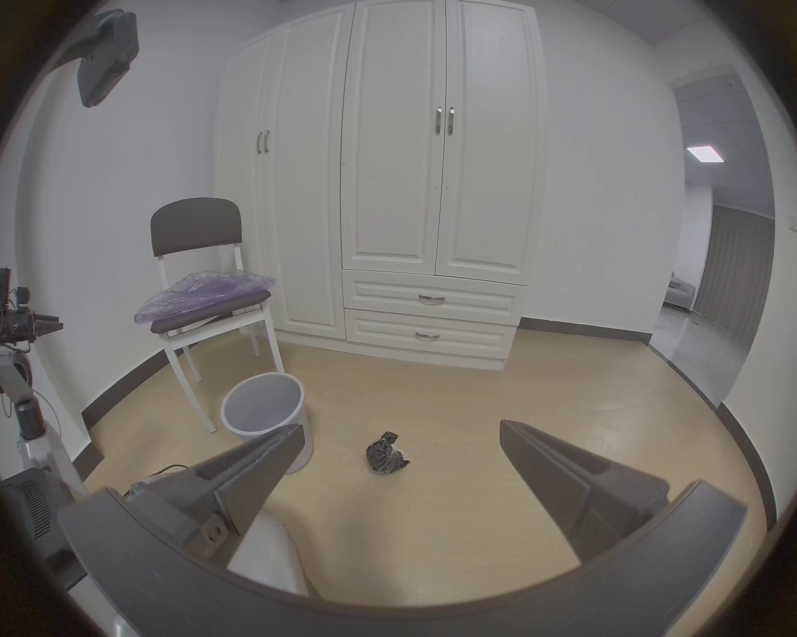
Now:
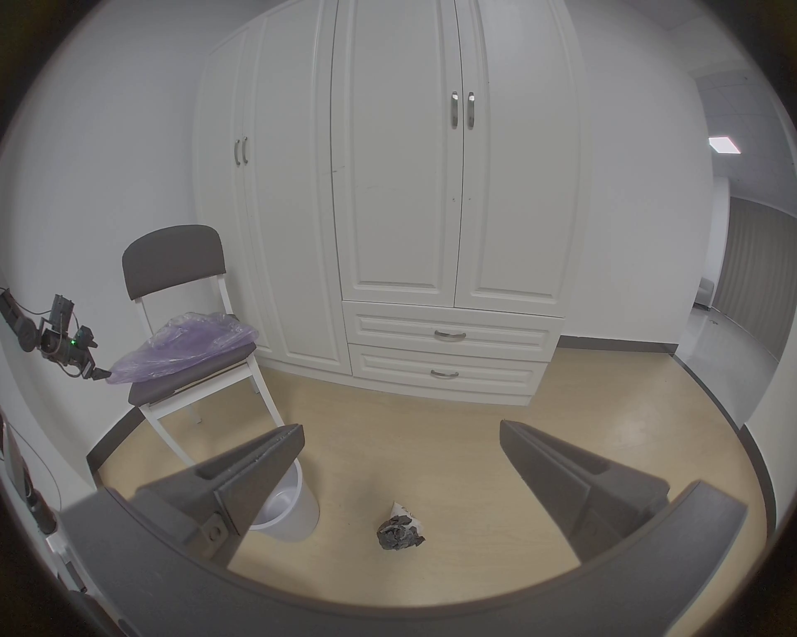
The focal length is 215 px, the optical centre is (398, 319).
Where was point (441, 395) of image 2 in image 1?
[424, 359]
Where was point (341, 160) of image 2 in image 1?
[349, 155]
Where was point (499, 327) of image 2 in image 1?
[473, 292]
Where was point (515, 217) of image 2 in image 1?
[483, 202]
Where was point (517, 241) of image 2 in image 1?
[485, 221]
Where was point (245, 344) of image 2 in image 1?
[261, 290]
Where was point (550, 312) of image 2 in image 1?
[515, 280]
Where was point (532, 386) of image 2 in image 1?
[505, 350]
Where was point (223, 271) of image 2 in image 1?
[239, 241]
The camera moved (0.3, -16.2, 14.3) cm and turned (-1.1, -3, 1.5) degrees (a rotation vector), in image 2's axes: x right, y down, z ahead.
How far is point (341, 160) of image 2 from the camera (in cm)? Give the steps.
Same point in image 1: (349, 155)
Lens distortion: too large to triangulate
Estimated depth ≈ 56.0 cm
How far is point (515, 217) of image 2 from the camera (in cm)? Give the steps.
Same point in image 1: (483, 202)
Lens distortion: too large to triangulate
Estimated depth ≈ 54.1 cm
